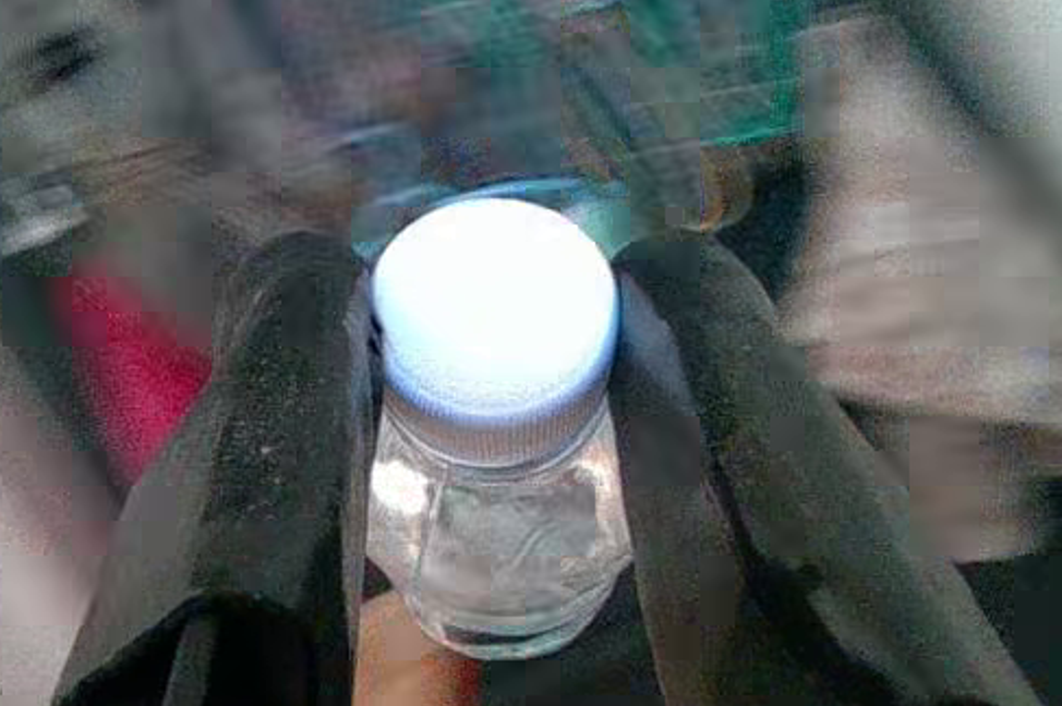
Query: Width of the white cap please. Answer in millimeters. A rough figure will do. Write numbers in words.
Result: Twenty-four millimetres
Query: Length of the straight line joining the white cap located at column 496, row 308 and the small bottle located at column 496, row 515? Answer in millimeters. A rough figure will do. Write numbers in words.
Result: Thirty-two millimetres
